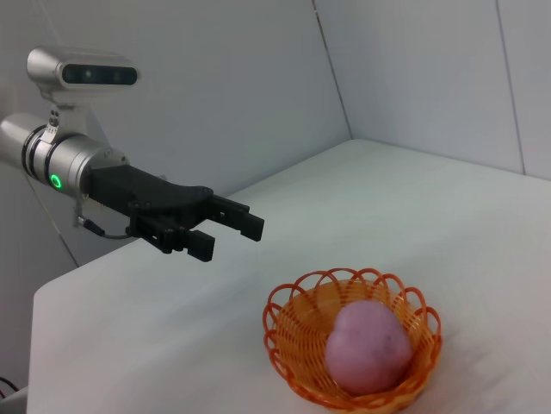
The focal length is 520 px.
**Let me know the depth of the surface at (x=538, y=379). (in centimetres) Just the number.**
42.3

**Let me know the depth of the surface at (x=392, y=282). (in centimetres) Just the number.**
59.3

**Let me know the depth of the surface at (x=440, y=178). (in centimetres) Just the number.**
79.5

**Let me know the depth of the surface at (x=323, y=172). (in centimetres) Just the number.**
99.2

